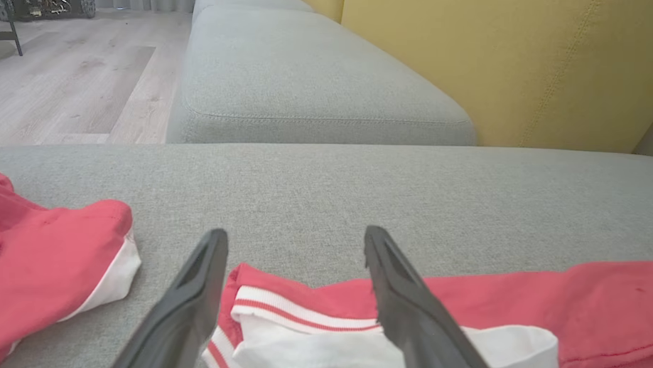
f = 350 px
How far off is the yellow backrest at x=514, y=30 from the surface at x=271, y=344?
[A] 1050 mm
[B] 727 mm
[B]

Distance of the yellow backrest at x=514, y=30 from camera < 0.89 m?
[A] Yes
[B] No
[A]

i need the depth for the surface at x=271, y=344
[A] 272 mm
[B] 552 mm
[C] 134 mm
[C]

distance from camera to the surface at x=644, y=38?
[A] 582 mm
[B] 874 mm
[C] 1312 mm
[A]

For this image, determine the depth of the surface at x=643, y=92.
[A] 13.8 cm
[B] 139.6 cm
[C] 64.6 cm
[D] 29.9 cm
[C]

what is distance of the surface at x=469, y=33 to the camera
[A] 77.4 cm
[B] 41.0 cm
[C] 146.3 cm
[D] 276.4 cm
[A]

